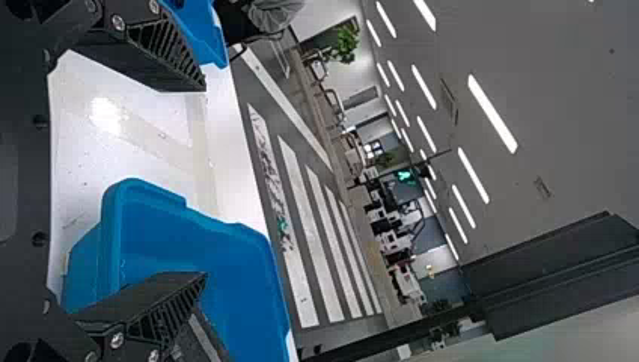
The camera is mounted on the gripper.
> Estimate how far from the lens the point at (504,113) is. Tell me briefly.
Approximately 4.14 metres.
> How much is the distance from the point at (383,94) to the point at (544,24)? Tell me briefly.
Close to 5.89 metres.
> Find the depth of the point at (544,24). Tell me briefly.
About 2.75 metres from the camera.
> Give the depth of the point at (305,49) relative to the camera. Answer in a sentence.
I'd estimate 8.51 metres.
